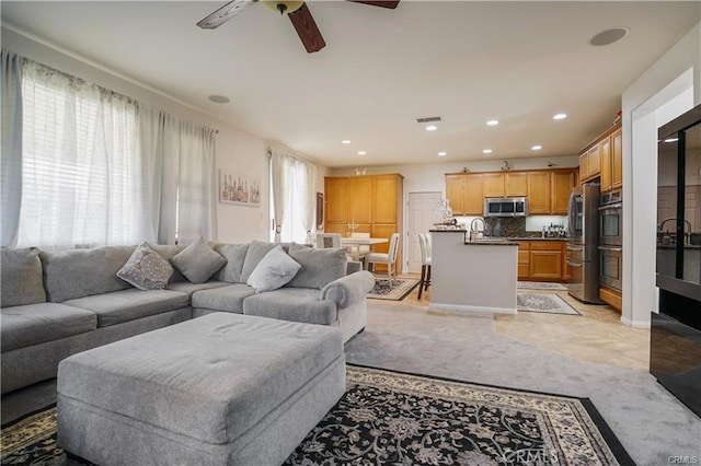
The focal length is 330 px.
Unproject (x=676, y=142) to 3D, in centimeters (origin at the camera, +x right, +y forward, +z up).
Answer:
(208, 213, 58)

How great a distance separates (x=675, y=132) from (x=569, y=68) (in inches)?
55.8

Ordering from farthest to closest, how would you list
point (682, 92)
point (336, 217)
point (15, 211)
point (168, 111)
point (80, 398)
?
point (336, 217)
point (168, 111)
point (682, 92)
point (15, 211)
point (80, 398)

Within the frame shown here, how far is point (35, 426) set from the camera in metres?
1.75

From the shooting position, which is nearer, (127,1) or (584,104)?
(127,1)

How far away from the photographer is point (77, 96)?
3.07m

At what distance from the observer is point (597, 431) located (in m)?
1.72

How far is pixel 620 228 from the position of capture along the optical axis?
13.0 feet

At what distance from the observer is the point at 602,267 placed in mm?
4535

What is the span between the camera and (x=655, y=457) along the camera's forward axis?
153 centimetres

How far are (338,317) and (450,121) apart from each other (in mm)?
3448

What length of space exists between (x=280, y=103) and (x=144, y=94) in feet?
4.92

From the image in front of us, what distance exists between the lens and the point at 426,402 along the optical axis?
2.01 metres

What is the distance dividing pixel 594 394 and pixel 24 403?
3.49m

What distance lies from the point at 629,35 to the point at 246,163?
15.5 feet

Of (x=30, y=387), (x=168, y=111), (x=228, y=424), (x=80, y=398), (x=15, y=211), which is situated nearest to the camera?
(x=228, y=424)

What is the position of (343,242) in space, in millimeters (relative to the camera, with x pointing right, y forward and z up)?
(-128, 6000, -167)

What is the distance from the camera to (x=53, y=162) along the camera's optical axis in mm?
2887

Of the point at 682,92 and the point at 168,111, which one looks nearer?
the point at 682,92

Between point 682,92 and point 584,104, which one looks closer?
point 682,92

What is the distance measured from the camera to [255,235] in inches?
219

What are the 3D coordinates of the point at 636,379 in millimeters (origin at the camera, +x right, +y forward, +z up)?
(2009, 2342, -1026)

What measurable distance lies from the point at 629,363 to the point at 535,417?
1.40m
